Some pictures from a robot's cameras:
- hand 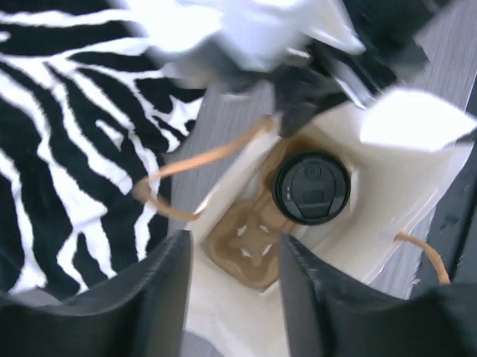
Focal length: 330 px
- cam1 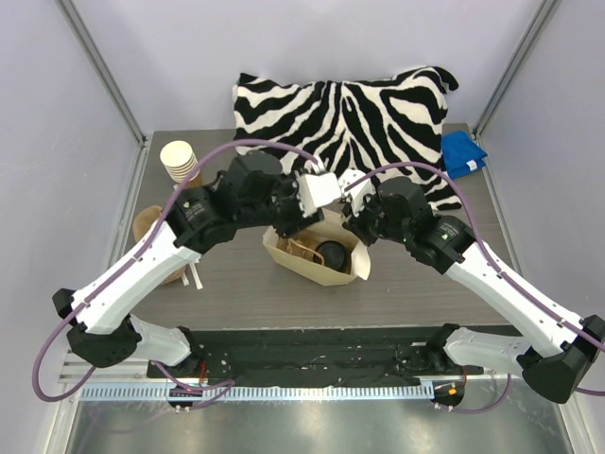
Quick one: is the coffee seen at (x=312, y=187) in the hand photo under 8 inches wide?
yes

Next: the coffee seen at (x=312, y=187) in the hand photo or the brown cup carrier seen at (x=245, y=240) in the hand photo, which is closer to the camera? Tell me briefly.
The coffee, it seems.

